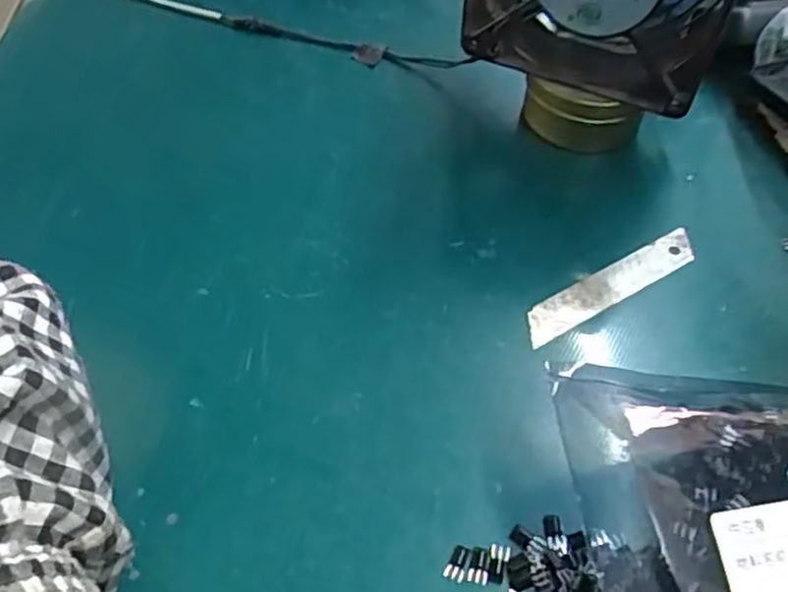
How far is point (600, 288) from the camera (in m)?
0.31
